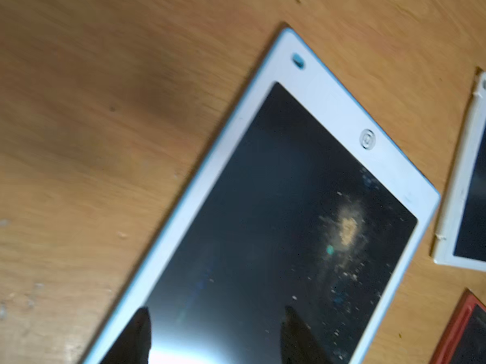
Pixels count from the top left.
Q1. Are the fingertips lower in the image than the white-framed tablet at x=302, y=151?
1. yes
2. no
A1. 1. yes

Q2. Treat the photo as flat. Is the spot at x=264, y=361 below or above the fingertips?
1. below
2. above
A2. 1. below

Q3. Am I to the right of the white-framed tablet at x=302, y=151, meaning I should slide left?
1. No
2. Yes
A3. 1. No

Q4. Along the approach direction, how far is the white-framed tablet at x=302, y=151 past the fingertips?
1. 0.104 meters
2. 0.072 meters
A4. 1. 0.104 meters

